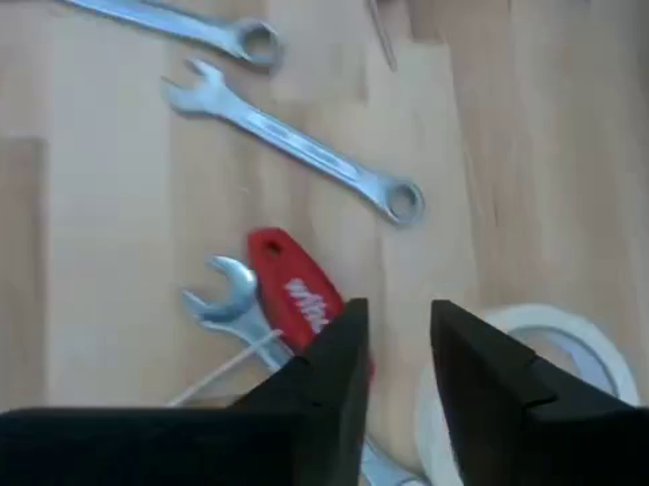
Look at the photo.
pixel (444, 223) to pixel (363, 292) straight line (millimeters): 49
pixel (148, 96) observed depth (millimeters): 189
camera-to-pixel (92, 95) distance (millimeters): 186
pixel (441, 412) z-depth (millimeters): 184
range to pixel (444, 223) (millimeters): 197
depth of pixel (345, 286) (millimeters): 188
pixel (203, 277) camera distance (millimeters): 181
